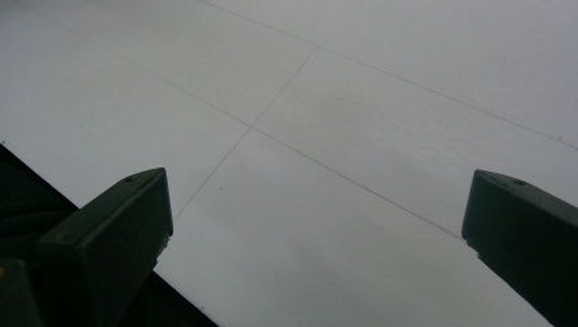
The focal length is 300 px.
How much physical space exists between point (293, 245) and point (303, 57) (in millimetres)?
148

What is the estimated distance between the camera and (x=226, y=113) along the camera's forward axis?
219 mm

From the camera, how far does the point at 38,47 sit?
268mm

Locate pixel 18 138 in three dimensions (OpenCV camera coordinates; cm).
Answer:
(-20.5, -1.9, 22.3)

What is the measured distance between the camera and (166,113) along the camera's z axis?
22.3 centimetres

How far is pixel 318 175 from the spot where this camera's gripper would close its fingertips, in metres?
0.079

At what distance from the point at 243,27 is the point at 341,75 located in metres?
0.101

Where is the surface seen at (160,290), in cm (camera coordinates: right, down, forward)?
(-7.2, 7.2, 16.6)

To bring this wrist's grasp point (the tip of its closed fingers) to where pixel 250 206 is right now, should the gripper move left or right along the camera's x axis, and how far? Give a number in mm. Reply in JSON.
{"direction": "left", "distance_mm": 33}

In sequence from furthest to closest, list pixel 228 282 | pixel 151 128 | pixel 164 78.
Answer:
pixel 164 78, pixel 151 128, pixel 228 282

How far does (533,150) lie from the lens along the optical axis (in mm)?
186

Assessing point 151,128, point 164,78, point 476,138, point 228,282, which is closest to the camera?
point 228,282

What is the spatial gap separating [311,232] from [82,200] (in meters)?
0.152

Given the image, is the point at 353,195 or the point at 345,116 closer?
the point at 353,195

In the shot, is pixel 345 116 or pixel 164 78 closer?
pixel 345 116

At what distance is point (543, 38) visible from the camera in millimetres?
227

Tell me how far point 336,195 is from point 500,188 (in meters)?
0.109

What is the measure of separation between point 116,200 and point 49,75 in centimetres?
25.8

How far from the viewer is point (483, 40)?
231 millimetres

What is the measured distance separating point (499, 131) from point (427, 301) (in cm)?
12.2

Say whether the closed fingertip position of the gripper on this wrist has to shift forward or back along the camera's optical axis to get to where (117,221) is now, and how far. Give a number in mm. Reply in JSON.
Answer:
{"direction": "back", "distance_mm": 48}

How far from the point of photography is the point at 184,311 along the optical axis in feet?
0.528

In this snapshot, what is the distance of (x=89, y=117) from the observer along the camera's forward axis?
22.7 centimetres

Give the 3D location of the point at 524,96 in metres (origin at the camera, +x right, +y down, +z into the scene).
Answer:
(0.164, -0.047, 0.205)

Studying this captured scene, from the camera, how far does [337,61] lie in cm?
23.3

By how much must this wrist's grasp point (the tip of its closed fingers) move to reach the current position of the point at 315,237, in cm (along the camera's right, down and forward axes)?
(0.7, 3.7, 6.1)

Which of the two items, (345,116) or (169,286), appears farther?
(345,116)
